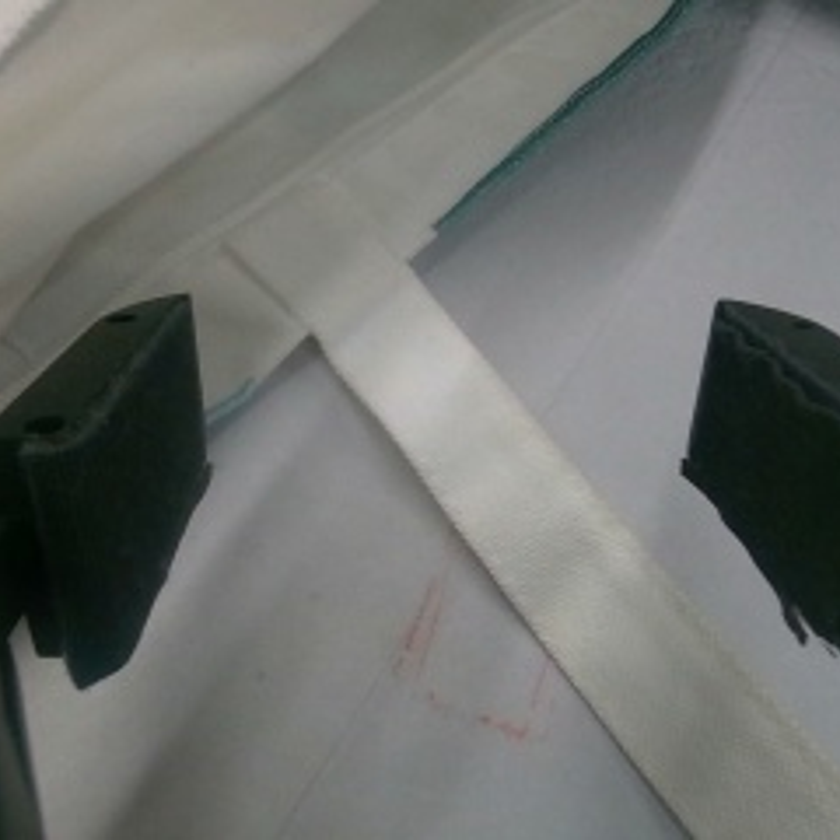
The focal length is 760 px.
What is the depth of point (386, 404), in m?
0.138
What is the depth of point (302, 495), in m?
0.134
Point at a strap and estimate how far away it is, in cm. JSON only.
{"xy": [747, 782], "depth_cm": 12.1}
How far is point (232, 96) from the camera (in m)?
0.157
